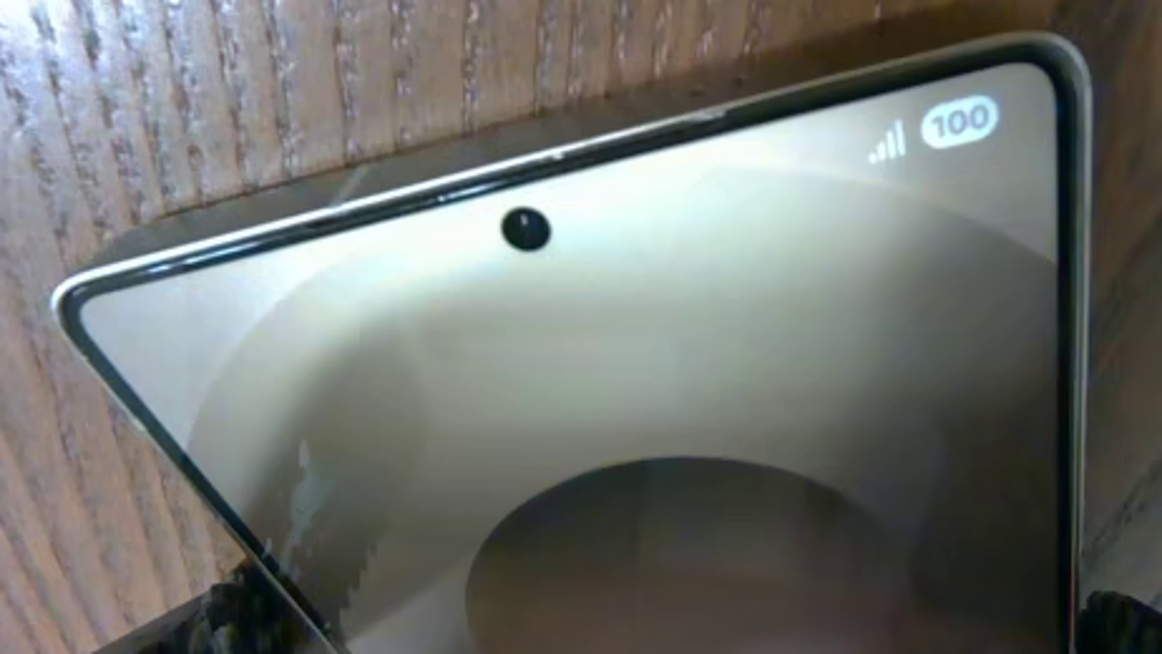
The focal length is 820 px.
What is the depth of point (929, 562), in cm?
8.4
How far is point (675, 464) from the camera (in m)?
0.077
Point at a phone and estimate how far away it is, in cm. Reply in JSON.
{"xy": [607, 388], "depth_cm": 7.2}
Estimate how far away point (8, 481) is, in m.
0.084
